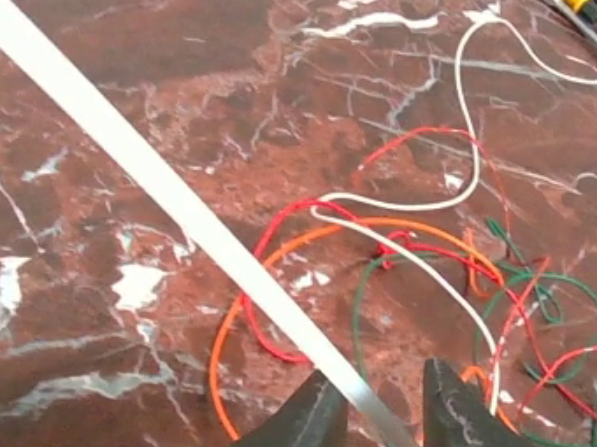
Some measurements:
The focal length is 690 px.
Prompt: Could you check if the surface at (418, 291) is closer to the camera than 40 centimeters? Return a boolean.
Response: true

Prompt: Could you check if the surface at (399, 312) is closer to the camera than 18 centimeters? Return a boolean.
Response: false

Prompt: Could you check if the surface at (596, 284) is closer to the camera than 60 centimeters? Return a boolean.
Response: true

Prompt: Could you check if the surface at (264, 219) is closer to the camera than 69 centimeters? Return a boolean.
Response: true

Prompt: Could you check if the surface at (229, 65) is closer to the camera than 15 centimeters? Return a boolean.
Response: false

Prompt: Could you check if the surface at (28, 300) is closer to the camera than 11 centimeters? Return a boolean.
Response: false

